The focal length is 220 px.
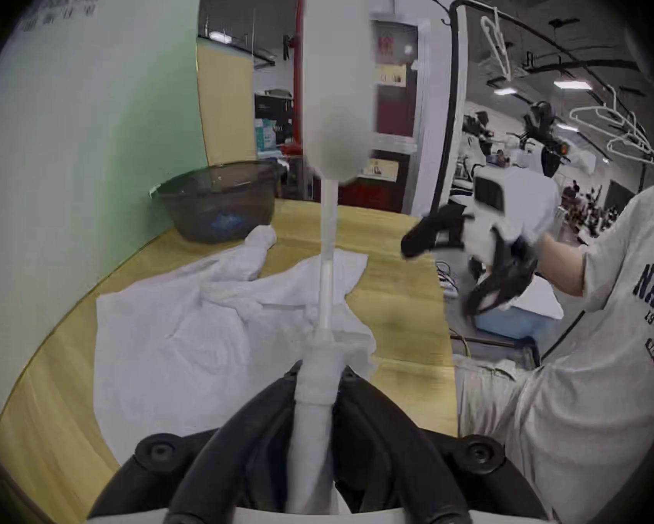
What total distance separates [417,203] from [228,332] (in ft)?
4.49

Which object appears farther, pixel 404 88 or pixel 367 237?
pixel 404 88

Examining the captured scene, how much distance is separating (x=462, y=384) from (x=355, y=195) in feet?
3.89

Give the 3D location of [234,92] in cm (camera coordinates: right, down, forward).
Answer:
(-40.9, -76.6, 74.1)

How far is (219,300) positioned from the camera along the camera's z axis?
0.33 m

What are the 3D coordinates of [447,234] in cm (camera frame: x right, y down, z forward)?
(14.6, -3.4, 24.0)

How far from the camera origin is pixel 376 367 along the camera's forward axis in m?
0.26

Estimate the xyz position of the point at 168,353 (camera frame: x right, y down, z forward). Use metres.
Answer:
(-0.223, 0.129, 0.239)

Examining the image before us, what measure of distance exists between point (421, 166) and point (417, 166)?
240mm

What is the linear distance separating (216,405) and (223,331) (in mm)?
113

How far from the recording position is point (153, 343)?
24.6 cm

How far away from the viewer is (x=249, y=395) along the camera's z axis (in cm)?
21.2

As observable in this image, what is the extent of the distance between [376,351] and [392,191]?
1161 millimetres

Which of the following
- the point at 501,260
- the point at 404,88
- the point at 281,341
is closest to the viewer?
the point at 501,260

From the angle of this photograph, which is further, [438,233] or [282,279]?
[282,279]

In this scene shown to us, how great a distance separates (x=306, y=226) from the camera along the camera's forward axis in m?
0.59

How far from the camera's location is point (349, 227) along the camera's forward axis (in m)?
0.59

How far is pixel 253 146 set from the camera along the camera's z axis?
1024 mm

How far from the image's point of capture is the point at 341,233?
56.1 centimetres

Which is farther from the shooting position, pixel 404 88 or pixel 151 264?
pixel 404 88

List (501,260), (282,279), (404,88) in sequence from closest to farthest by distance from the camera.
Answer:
1. (501,260)
2. (282,279)
3. (404,88)

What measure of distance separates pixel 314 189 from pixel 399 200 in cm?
53.6

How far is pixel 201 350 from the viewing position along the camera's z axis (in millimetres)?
254
